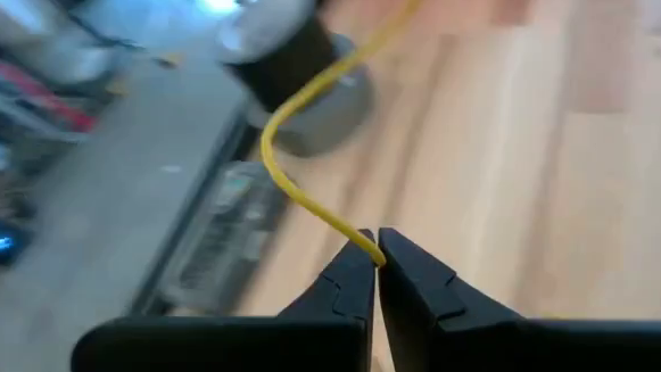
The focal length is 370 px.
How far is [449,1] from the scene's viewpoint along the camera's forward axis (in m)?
0.440

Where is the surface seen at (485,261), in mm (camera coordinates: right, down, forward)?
(116, 56, 273)

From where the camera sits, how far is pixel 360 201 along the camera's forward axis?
0.348 metres

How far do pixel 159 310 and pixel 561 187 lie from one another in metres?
0.374

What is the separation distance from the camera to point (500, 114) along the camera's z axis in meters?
0.332

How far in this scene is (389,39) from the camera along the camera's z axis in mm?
450

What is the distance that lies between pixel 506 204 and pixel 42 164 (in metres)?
3.245

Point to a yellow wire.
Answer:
(308, 201)

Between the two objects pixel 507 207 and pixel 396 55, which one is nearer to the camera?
pixel 507 207

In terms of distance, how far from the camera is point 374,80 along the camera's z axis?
0.423 meters

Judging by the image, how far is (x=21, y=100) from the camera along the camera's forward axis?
2.645m

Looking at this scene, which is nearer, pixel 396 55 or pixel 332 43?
pixel 332 43

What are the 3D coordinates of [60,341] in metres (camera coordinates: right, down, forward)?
(-1.187, 0.687, 1.620)

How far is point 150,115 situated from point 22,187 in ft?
3.731

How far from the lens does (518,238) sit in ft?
0.888

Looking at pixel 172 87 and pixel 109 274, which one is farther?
pixel 172 87

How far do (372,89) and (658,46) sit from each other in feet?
0.814

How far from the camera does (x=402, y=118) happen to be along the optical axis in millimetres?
377
